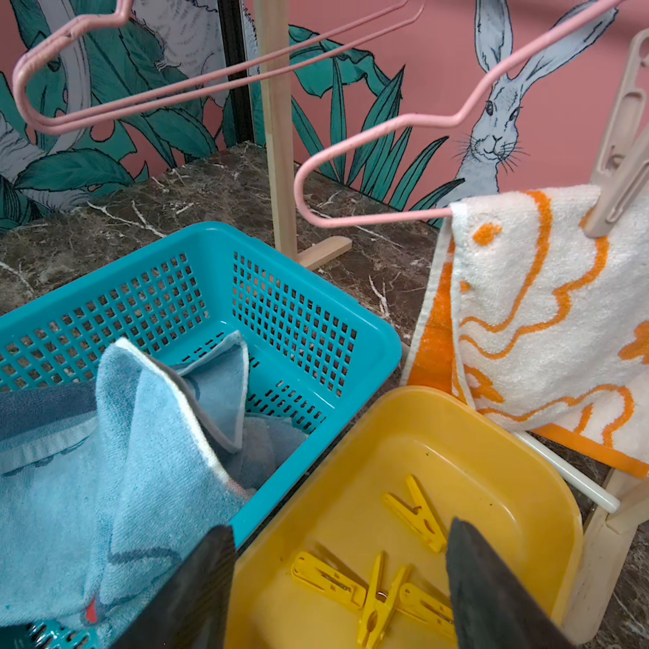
Which one's nearer to the gripper jaws — the cream towel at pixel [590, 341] or the end clothespin at pixel [630, 158]?
A. the cream towel B. the end clothespin
=> B.
Which one's nearer to the gripper jaws — the basket at pixel [208, 282] or the yellow plastic clothespin at pixel [309, 569]?
A. the basket B. the yellow plastic clothespin
=> B.
